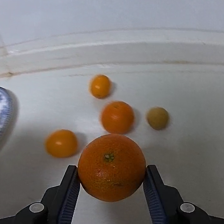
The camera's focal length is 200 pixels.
**Question:** For a 0.012 metres opening, is the small tan fruit @ (157, 118) narrow enough? (Y/N)
**Answer:** N.

**Question:** How far away does the small tan fruit @ (157, 118) sit from the point where this was shot?
**Answer:** 0.226 metres.

